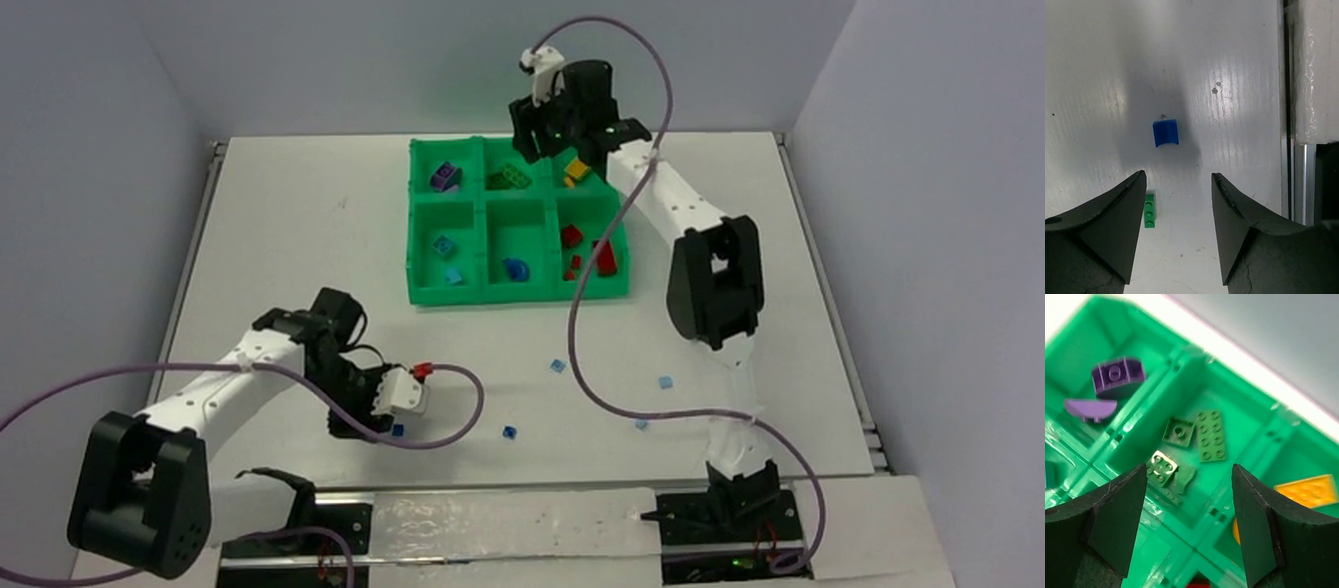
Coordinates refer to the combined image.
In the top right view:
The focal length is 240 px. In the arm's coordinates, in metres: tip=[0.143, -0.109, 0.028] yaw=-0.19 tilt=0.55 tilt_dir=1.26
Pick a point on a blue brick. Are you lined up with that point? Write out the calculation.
Blue brick: pixel (1165, 132)
Going straight down, the gripper lands at: (1177, 160)
Gap right in the image ≈ -0.008 m
Gap up in the image ≈ 0.022 m
Image right, in the arm's axes = (cos(yaw), sin(yaw)) = (cos(-0.19), sin(-0.19)) = (0.982, -0.189)
Image up, in the arm's axes = (-sin(yaw), cos(yaw)) = (0.189, 0.982)
Move = gap right * image right + gap up * image up = -0.008 * (0.982, -0.189) + 0.022 * (0.189, 0.982) = (-0.004, 0.023) m
Goal = tip + move = (0.143, -0.109) + (-0.004, 0.023) = (0.139, -0.086) m
Distance to move = sqrt((-0.004)^2 + 0.023^2) = 0.023 m
Lined up (within 0.02 m)? 0.023 >= 0.02, so no
